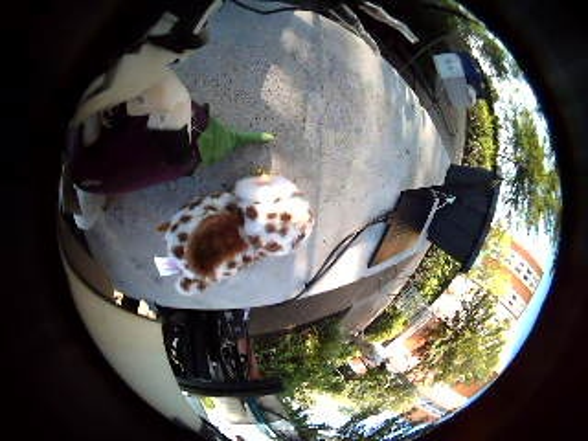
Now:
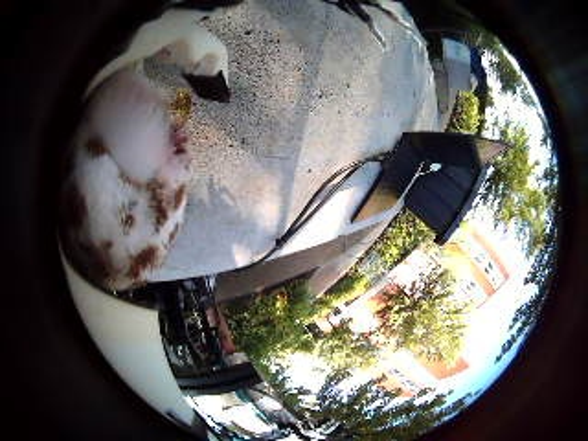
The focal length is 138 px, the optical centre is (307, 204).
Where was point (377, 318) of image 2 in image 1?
[416, 356]
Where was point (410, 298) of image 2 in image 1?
[452, 330]
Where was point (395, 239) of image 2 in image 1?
[434, 269]
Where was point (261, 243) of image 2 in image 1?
[293, 287]
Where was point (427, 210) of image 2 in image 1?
[450, 241]
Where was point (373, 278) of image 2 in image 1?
[413, 315]
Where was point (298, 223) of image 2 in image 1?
[321, 272]
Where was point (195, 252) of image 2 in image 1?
[250, 291]
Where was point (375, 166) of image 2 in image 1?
[380, 224]
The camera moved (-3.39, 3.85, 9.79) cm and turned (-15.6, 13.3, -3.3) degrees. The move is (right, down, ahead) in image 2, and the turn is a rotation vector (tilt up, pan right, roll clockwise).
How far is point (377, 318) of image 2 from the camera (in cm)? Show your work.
In image 1: (416, 356)
Lens distortion: too large to triangulate
Depth by eye ≈ 347.7 cm
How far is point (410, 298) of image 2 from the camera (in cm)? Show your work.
In image 1: (452, 330)
Lens distortion: too large to triangulate
Depth by eye ≈ 326.4 cm
